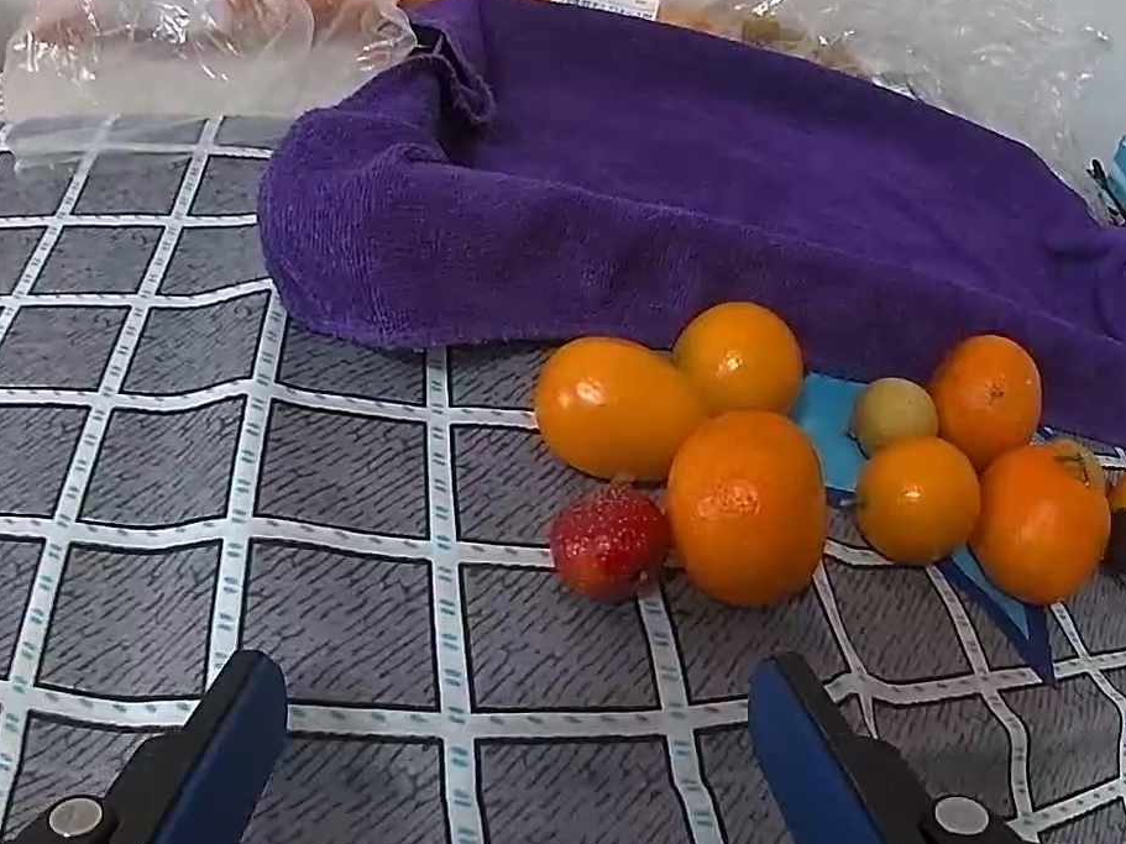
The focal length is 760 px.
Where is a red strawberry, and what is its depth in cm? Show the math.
Position in the image: (608, 540)
Endpoints: (556, 572), (664, 518)
Span in the image = √((664 - 556)² + (572 - 518)²) = 121 px
Actual span ≈ 2.4 cm
Depth = focal length · actual span / span in the image = 760 · 2.4 / 121 = 15.1 cm
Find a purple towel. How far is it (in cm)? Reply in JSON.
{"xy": [616, 210], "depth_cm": 18.4}
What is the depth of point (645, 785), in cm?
12.7
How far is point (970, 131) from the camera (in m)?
0.34
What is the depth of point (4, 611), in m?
0.12
